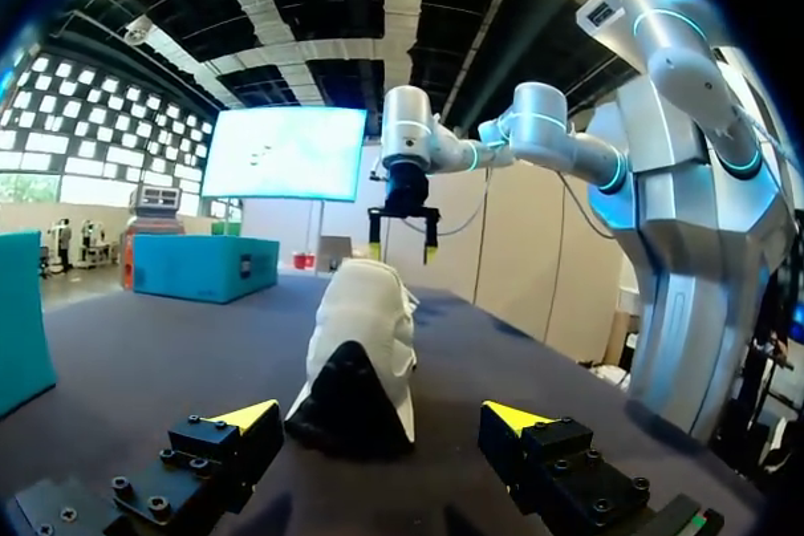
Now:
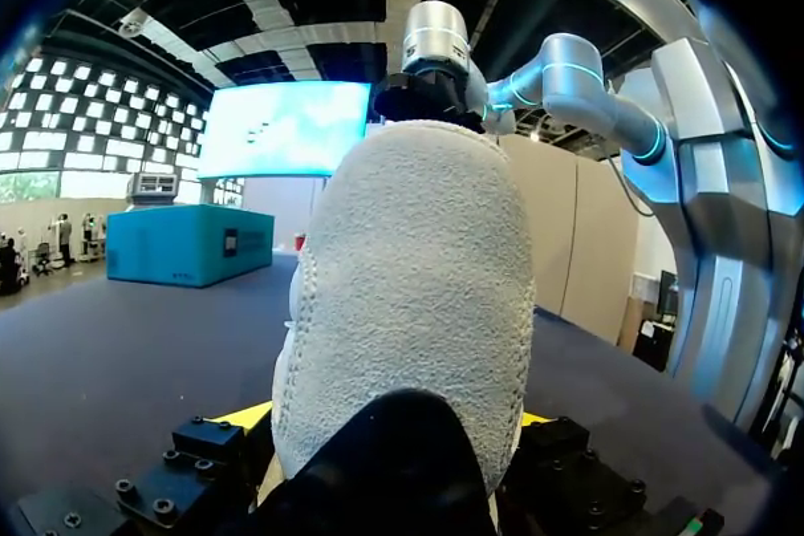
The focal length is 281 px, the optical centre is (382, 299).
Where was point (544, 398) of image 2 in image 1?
[475, 385]
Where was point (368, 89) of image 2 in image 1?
[364, 116]
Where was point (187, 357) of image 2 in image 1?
[233, 354]
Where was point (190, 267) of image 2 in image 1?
[214, 286]
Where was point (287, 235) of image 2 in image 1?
[286, 254]
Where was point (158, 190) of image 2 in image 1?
[160, 203]
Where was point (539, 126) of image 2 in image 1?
hidden
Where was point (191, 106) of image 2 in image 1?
[191, 117]
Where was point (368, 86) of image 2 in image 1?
[364, 113]
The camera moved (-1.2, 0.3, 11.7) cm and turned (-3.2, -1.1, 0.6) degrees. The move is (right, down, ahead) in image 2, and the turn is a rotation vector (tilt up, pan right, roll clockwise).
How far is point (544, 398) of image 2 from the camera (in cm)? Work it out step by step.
In image 1: (475, 385)
Lens distortion: too large to triangulate
Estimated depth ≈ 17.9 cm
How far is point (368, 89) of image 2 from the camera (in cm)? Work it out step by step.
In image 1: (364, 116)
Lens distortion: too large to triangulate
Estimated depth ≈ 134.9 cm
